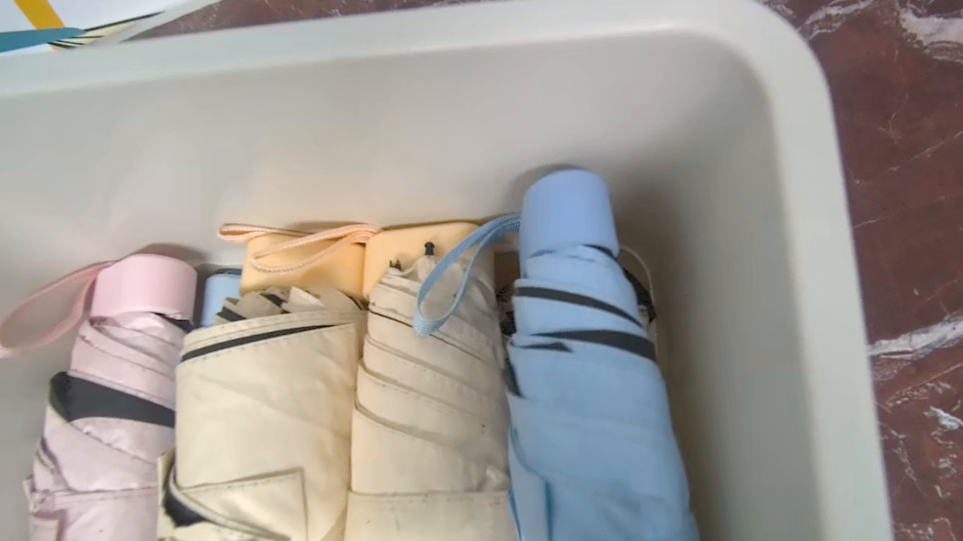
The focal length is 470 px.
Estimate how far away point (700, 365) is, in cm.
14.7
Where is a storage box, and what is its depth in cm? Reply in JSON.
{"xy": [790, 288], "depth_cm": 9.2}
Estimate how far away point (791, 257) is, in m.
0.092
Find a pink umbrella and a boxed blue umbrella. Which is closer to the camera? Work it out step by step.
Pink umbrella: pixel (89, 506), depth ≈ 17.4 cm
Boxed blue umbrella: pixel (602, 450), depth ≈ 11.9 cm
Comparison: 11.9 < 17.4
Closer to the camera: boxed blue umbrella
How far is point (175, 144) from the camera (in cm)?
14.6
